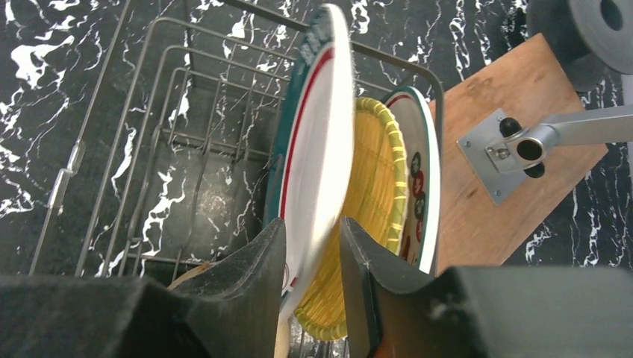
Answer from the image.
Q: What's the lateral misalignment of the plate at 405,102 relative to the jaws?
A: right 0.060 m
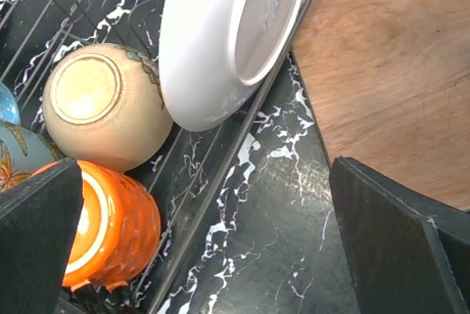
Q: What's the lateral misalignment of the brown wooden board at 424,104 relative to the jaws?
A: right 0.180 m
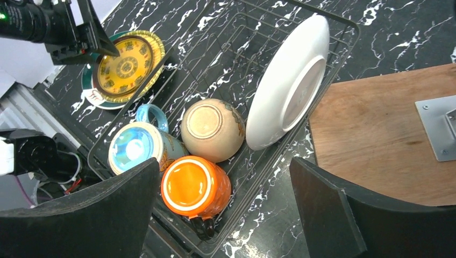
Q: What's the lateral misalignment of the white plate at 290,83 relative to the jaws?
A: right 0.075 m
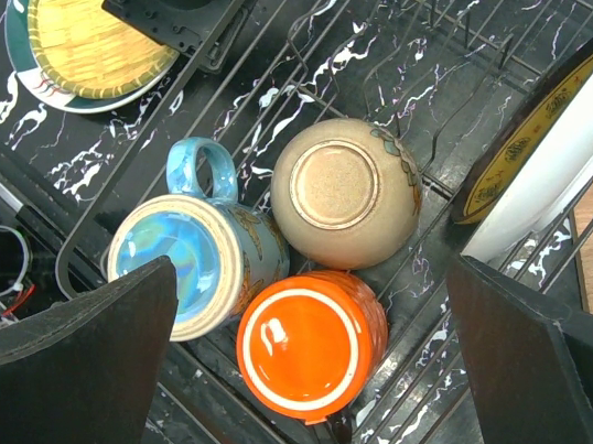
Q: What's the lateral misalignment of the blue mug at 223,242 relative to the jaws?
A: left 0.051 m
